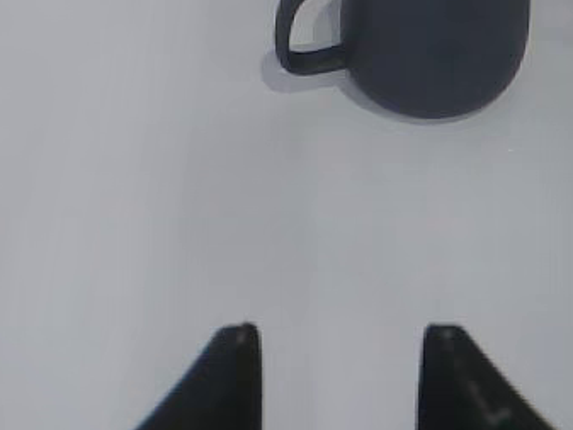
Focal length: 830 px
The camera's distance to the spot at (485, 68) comes out to 0.366 m.
The camera's distance to the spot at (295, 111) comes out to 0.404 m.
The camera's distance to the spot at (119, 4) comes out to 0.468 m.
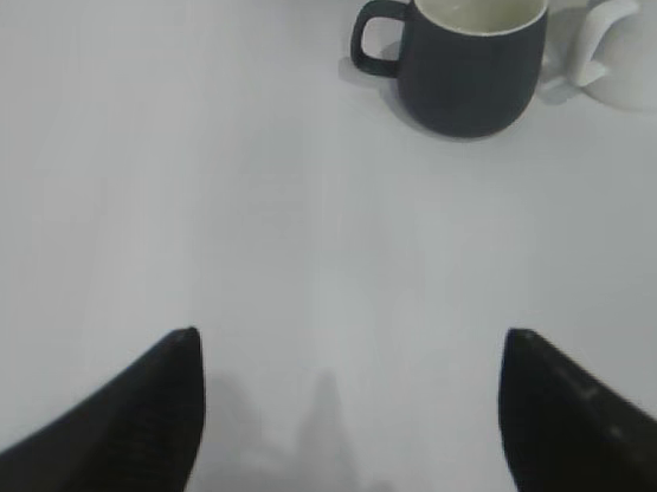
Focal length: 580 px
The camera's distance to the spot at (259, 276) comes out to 0.323 m.
The camera's distance to the spot at (253, 24) comes out to 0.452 m.
The camera's distance to the spot at (8, 91) comes out to 0.417 m.
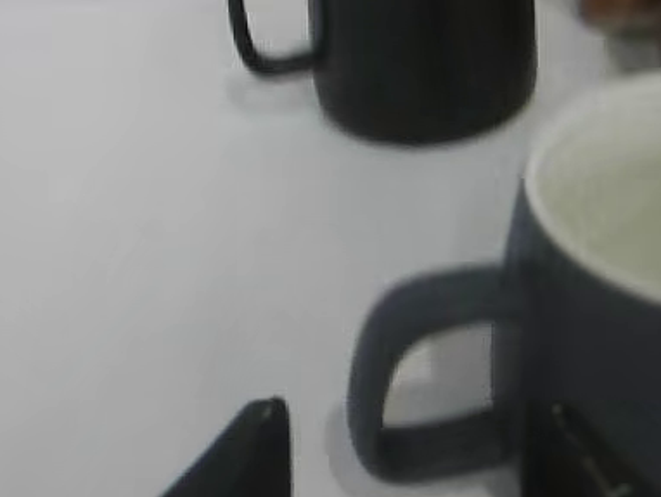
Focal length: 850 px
The camera's distance to the spot at (4, 456) comes out to 0.228 m.
The camera's distance to the spot at (229, 257) comes out to 0.281 m.
The camera's distance to the spot at (295, 432) comes out to 0.220 m.
